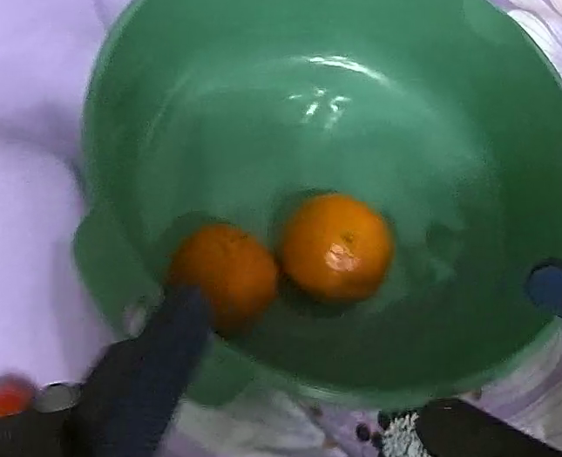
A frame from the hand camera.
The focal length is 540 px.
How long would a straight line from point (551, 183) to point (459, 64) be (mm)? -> 80 millimeters
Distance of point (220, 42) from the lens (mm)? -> 244 millimeters
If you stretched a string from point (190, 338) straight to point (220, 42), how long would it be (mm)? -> 171 millimeters
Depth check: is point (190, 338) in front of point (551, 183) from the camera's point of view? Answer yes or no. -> yes
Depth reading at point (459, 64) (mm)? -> 256 millimeters
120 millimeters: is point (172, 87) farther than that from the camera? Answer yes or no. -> yes
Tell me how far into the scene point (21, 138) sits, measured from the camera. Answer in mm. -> 216 millimeters
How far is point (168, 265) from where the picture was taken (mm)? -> 213 millimeters
